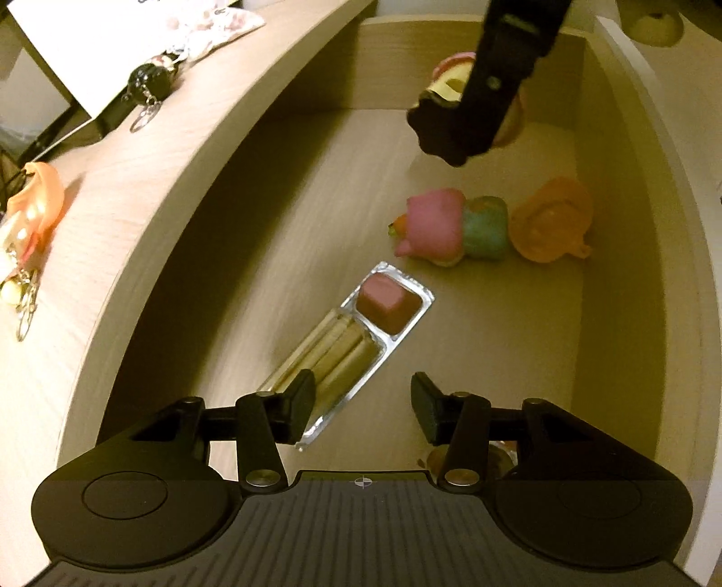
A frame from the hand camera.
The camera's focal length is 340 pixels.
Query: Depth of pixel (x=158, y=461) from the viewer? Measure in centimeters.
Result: 5.5 centimeters.
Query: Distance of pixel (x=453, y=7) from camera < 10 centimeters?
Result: No.
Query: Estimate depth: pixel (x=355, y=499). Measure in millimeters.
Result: 53 millimeters.
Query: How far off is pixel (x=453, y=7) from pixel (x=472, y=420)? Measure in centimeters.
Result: 33.4 centimeters.
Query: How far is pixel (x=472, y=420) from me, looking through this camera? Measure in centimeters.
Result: 7.9 centimeters.
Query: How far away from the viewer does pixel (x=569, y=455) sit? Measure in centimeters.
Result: 5.7 centimeters.
